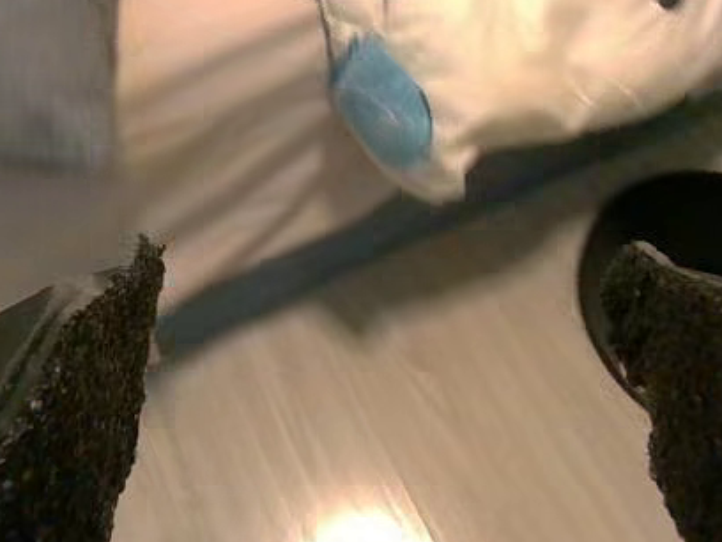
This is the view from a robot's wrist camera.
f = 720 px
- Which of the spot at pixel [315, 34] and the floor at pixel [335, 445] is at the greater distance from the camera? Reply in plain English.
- Depth comparison of the spot at pixel [315, 34] and the floor at pixel [335, 445]: the farther is the floor at pixel [335, 445].
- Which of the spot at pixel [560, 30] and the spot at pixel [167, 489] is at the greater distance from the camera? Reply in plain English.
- Depth comparison of the spot at pixel [560, 30] and the spot at pixel [167, 489]: the farther is the spot at pixel [167, 489].
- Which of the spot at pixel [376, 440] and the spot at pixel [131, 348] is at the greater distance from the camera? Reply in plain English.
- Depth comparison of the spot at pixel [376, 440] and the spot at pixel [131, 348]: the farther is the spot at pixel [376, 440].
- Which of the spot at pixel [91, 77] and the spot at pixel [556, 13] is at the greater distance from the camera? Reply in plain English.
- Depth comparison of the spot at pixel [91, 77] and the spot at pixel [556, 13]: the farther is the spot at pixel [556, 13].
